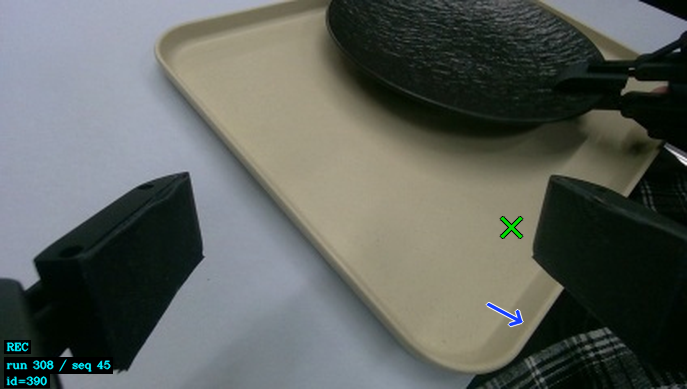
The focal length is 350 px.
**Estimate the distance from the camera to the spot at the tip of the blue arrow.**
approx. 157mm

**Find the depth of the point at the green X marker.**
approx. 196mm

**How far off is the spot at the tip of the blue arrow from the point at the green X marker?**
approx. 57mm

